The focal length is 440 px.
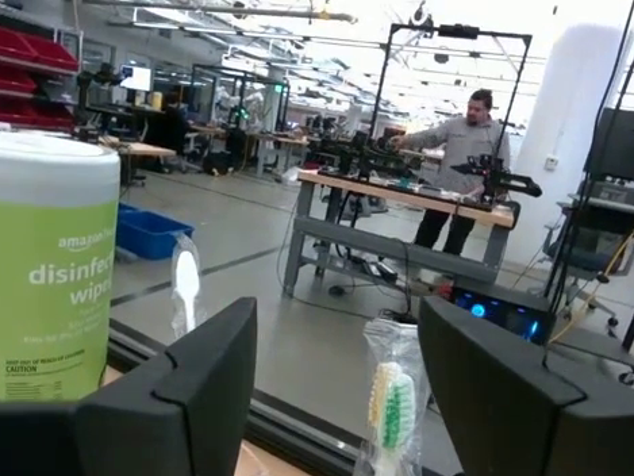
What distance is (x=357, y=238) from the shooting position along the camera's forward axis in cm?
265.9

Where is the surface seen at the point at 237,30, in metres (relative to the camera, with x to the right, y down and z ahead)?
(-0.958, -2.476, 5.151)

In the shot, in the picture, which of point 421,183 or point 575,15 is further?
point 575,15

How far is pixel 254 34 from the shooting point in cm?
516.1

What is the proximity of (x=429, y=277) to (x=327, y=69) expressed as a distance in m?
3.304

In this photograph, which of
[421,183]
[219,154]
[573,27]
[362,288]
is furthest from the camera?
[219,154]

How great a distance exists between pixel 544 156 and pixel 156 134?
3.880 metres

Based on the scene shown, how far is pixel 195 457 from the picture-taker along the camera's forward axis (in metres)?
0.061

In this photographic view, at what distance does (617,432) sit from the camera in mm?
51

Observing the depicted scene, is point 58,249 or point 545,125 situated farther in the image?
point 545,125

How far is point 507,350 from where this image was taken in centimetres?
7.6

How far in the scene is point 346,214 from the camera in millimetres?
3143

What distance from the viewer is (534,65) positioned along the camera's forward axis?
13.479 ft

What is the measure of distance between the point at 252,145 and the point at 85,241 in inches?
218.79

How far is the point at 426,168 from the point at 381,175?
0.450 metres

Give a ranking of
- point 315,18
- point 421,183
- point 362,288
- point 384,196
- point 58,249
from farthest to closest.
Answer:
1. point 315,18
2. point 362,288
3. point 421,183
4. point 384,196
5. point 58,249

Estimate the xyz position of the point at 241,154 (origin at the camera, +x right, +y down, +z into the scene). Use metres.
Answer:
(-0.992, -1.080, 5.641)

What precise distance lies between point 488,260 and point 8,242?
8.425 feet

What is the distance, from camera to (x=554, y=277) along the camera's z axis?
9.726 ft

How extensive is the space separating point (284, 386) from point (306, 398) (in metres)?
0.113

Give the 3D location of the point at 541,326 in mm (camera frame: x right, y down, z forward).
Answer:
(1076, 426, 2149)

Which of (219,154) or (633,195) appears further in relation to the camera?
(219,154)

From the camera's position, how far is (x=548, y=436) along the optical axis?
2.43 inches
